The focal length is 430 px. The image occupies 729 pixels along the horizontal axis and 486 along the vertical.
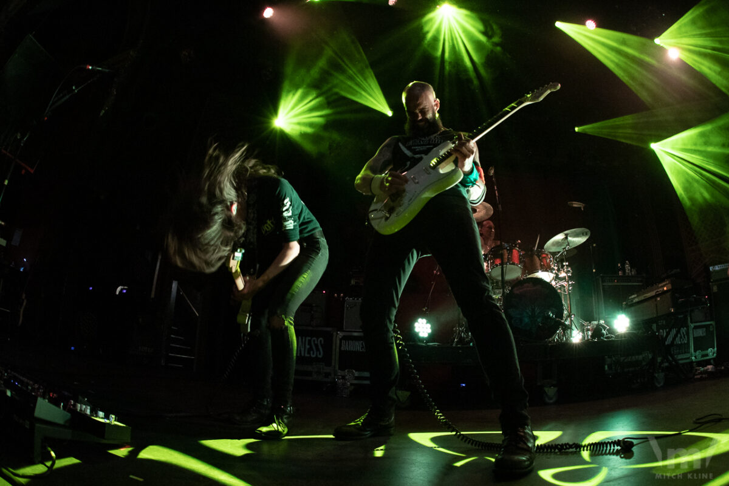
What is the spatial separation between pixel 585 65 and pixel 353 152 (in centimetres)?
442

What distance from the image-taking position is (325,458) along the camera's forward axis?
190 cm

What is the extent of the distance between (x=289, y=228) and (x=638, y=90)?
749 centimetres

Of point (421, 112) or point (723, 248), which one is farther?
point (723, 248)

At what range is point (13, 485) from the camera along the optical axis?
4.45ft

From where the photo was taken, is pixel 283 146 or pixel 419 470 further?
pixel 283 146

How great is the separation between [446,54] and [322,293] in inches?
178

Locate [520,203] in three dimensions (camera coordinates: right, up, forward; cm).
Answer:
(348, 89, 955)

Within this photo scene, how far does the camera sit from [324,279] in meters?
7.90

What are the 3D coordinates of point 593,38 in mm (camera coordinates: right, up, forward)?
(3473, 3104, 6496)

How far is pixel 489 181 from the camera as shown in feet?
29.8

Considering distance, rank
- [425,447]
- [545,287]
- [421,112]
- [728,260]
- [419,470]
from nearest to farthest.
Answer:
[419,470]
[425,447]
[421,112]
[545,287]
[728,260]

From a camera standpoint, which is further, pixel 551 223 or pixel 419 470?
pixel 551 223

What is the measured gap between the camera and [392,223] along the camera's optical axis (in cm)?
231

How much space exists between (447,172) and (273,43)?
5703mm

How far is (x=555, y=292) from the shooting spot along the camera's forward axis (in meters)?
4.67

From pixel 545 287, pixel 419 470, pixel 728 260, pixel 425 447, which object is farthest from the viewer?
pixel 728 260

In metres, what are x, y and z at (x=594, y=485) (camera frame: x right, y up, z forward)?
(0.77, -0.81, 1.42)

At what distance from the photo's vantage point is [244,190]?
303 centimetres

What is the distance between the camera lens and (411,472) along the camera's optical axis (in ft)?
5.44

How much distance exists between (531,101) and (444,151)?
971 mm

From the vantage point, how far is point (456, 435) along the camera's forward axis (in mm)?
2162

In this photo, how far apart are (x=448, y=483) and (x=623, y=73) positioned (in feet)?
25.6
